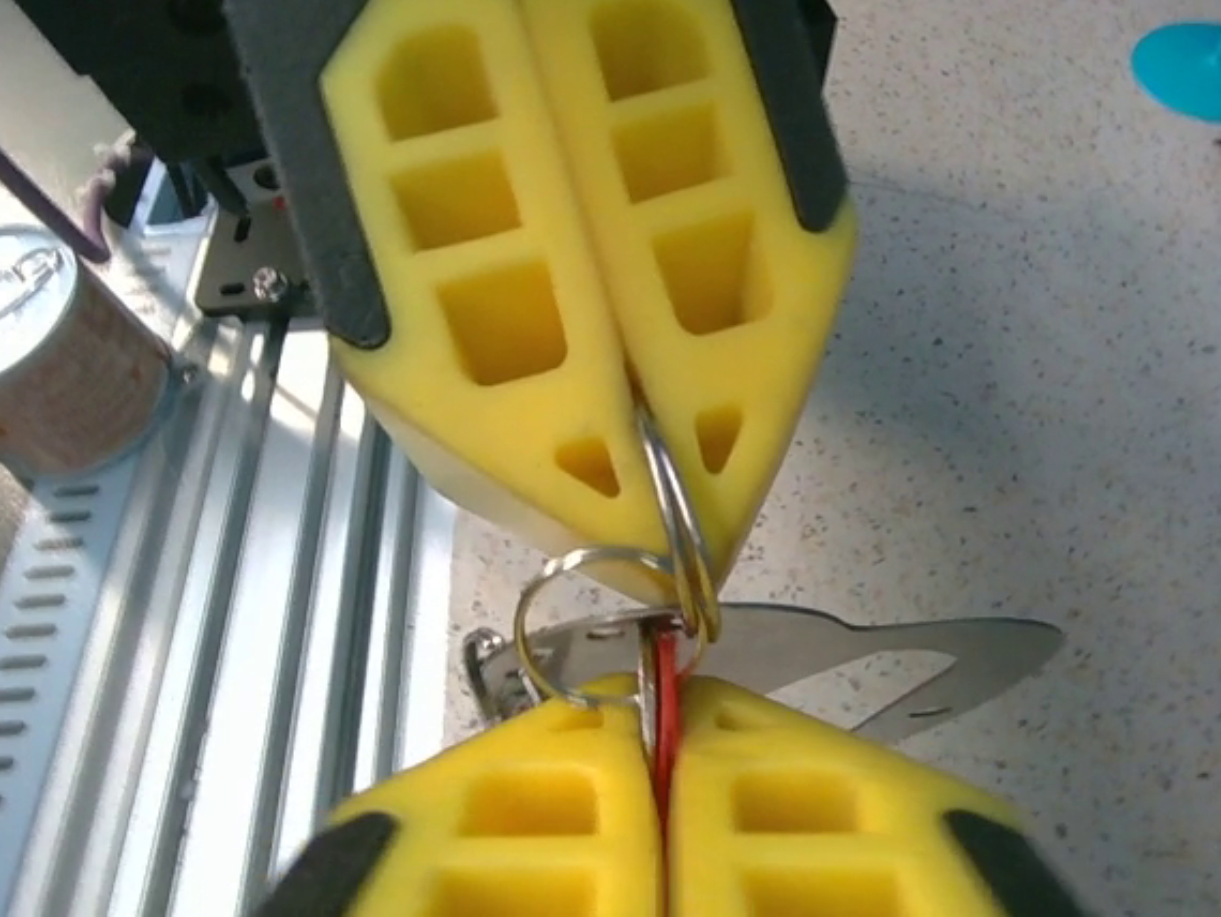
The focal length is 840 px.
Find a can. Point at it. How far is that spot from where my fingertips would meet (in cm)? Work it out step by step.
Where the fingertips would meet: pixel (664, 723), depth: about 9.3 cm
Can: pixel (65, 371), depth: about 28.7 cm
Ahead = object depth - fingertip depth = 28.7 - 9.3 = 19.4 cm
Right of the fingertips: about -20.4 cm
Down from the fingertips: about -4.8 cm
Distance = sqrt(ahead^2 + right^2 + down^2) = sqrt(19.4^2 + (-20.4)^2 + (-4.8)^2) = 28.6 cm
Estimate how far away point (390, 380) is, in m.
0.075
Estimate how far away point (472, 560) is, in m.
0.299
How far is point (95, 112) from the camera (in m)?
0.442
